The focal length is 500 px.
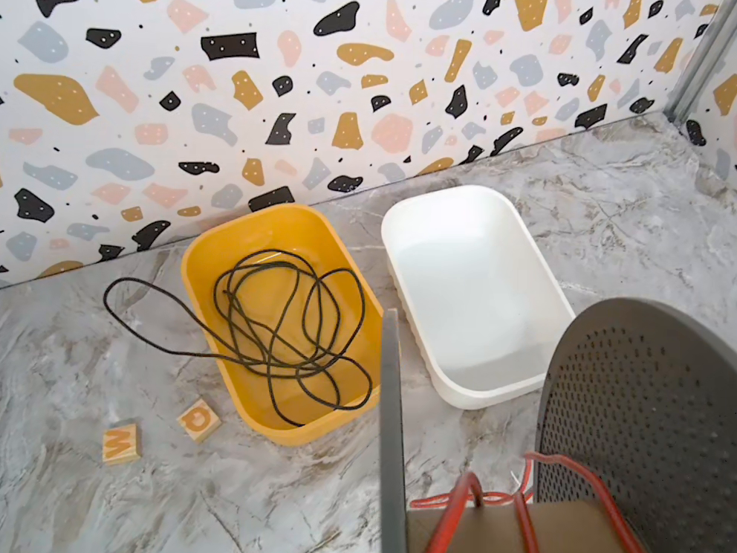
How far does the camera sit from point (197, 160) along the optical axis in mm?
594

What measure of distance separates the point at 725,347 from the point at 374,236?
1.850 ft

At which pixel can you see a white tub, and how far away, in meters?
[475, 398], 0.465 meters

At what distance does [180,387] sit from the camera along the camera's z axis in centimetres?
53.1

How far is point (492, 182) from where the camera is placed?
2.296 ft

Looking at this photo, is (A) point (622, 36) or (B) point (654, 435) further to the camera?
(A) point (622, 36)

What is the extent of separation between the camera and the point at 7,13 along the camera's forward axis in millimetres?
440

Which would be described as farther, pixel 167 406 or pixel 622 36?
pixel 622 36

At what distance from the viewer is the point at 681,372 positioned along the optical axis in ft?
0.317

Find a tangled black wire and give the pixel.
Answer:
(290, 320)

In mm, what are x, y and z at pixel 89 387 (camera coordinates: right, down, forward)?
(-284, 110, 532)

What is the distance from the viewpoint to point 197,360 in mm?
549

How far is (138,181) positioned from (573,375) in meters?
0.553

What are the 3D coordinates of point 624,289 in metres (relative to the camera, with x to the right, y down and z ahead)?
(0.322, 0.017, 0.603)

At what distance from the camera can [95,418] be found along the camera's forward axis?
514 mm

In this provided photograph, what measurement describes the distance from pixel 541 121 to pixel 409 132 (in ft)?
0.713

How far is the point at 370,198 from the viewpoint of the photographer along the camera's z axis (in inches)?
26.79

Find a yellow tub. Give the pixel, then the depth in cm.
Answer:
(197, 267), 55.8 cm

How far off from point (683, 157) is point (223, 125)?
64.8 centimetres

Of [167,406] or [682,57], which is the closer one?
[167,406]
